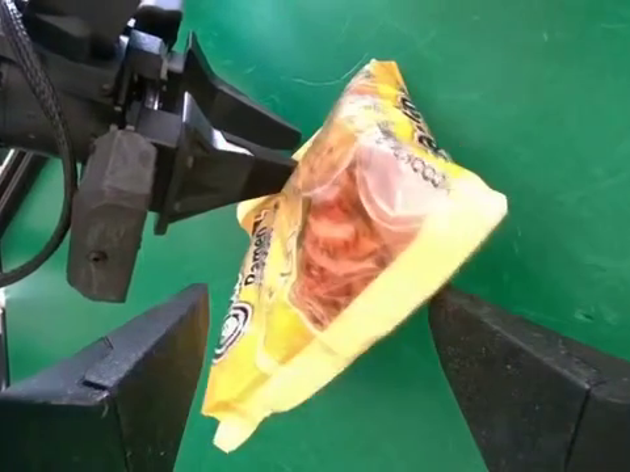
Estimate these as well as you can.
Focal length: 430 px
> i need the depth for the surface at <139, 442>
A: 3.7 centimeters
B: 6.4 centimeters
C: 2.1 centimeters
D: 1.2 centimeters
B
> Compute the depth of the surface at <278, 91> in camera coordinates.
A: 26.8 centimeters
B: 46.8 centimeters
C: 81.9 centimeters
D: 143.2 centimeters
A
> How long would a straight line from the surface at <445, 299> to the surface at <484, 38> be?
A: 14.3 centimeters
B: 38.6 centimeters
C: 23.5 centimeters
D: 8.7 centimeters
A
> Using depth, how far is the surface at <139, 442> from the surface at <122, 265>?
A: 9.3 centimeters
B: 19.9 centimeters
A
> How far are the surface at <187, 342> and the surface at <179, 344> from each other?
0.5 centimeters
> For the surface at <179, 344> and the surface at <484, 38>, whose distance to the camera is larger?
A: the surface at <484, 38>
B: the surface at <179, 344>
A
